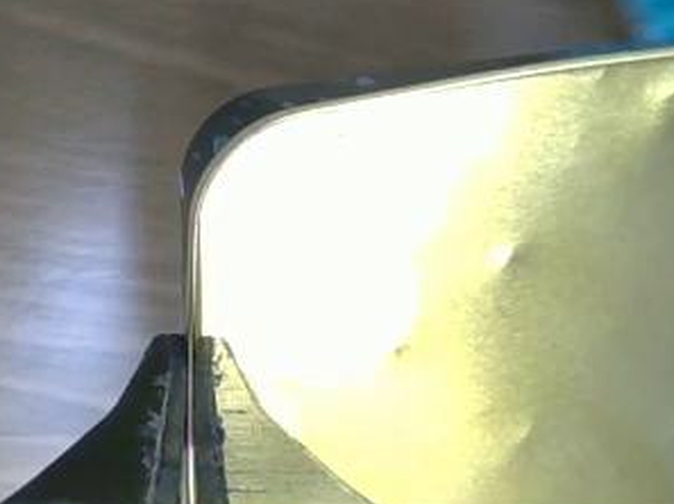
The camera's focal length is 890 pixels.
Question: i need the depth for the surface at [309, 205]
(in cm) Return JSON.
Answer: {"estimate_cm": 16}

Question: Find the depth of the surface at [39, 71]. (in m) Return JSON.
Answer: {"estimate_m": 0.22}

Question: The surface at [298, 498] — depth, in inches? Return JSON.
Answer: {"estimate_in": 3}

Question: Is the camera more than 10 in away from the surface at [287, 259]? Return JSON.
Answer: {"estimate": false}

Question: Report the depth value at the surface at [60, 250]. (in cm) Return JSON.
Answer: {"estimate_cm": 24}

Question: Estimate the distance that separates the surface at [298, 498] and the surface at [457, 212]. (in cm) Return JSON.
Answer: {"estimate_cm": 10}

